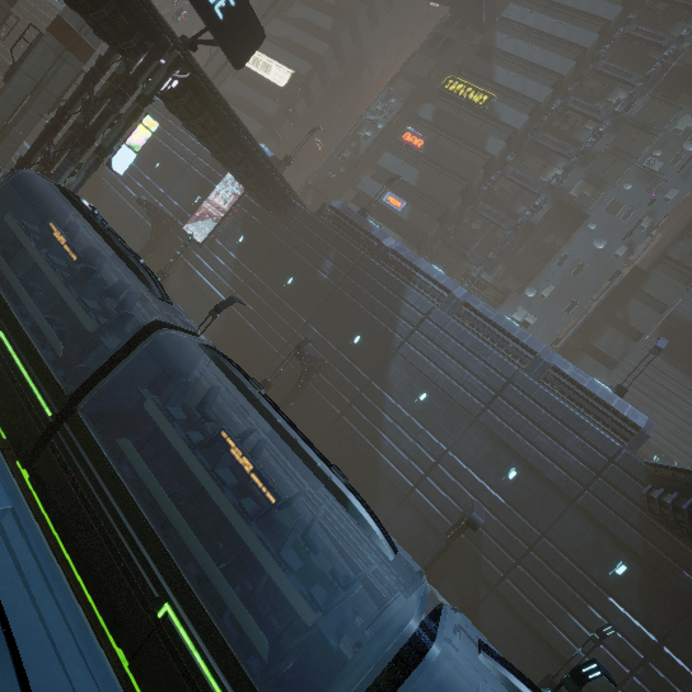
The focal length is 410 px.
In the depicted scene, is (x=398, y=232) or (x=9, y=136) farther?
(x=398, y=232)

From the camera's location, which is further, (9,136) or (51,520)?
(9,136)

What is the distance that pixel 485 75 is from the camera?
123 ft

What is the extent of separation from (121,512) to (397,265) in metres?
21.8

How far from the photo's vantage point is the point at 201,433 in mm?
10169

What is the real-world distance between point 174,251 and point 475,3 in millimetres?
35461

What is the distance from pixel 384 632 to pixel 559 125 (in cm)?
4368

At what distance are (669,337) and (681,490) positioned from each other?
1818 centimetres

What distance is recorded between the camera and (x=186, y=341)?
1036 cm

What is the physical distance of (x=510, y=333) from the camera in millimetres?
23948

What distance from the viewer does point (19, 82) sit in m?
21.5

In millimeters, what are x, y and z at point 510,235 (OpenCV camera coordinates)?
(13979, -9431, 34798)

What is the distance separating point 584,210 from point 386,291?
2205 cm

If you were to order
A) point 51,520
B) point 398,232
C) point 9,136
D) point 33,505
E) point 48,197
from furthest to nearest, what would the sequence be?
1. point 398,232
2. point 9,136
3. point 48,197
4. point 33,505
5. point 51,520

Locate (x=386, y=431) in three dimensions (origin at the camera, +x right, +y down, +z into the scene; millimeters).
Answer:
(2355, 5050, 24457)

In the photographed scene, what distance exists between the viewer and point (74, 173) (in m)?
18.7

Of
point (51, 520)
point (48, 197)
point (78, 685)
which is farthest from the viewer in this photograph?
point (48, 197)

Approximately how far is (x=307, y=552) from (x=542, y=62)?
44201 millimetres

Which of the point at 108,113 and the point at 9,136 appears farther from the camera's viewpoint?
the point at 9,136

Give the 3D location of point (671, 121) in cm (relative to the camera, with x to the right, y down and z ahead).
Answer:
(2751, -1910, 3479)

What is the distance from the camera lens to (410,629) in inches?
268

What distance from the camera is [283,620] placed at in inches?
376

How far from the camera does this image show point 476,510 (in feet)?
64.1
